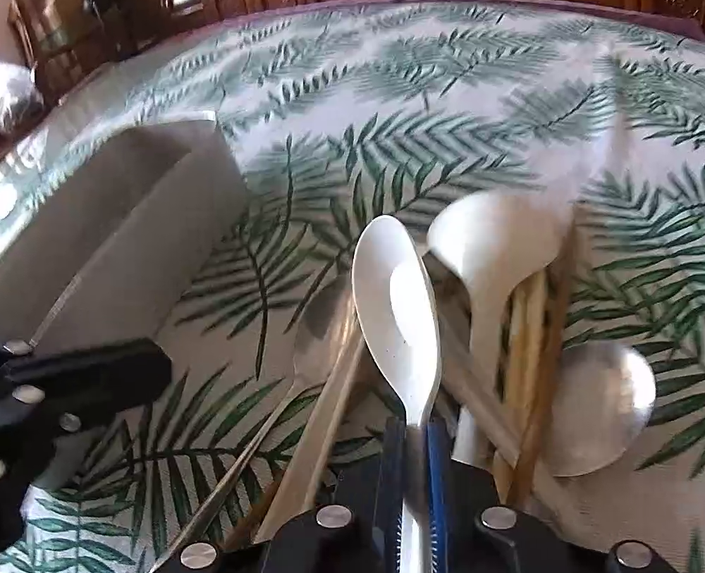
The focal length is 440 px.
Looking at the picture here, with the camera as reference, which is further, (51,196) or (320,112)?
(320,112)

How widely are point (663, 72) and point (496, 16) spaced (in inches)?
8.39

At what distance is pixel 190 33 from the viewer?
1371mm

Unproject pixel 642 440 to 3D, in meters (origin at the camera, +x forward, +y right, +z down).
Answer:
(0.115, 0.096, 0.051)

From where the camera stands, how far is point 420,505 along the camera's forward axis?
9.6 centimetres

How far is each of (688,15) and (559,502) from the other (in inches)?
46.98

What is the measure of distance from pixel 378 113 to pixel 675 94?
242 millimetres

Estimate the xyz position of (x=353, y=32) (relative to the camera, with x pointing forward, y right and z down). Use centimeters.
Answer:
(45.2, -0.9, -30.0)

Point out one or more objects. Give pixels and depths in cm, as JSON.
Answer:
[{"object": "white spoon", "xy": [400, 313], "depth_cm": 14.5}, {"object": "steel spoon", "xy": [601, 405], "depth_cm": 11.2}, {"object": "tray", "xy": [163, 230], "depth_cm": 19.3}]

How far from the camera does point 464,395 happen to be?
127 millimetres

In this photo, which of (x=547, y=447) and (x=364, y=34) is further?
(x=364, y=34)

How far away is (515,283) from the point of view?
0.483 feet

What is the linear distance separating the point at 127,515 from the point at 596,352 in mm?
187

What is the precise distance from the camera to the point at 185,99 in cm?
43.0

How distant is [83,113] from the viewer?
0.595 m

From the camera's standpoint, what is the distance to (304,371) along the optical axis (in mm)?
166

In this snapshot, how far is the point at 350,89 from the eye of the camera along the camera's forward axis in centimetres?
33.2

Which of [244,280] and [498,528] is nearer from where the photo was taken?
[498,528]
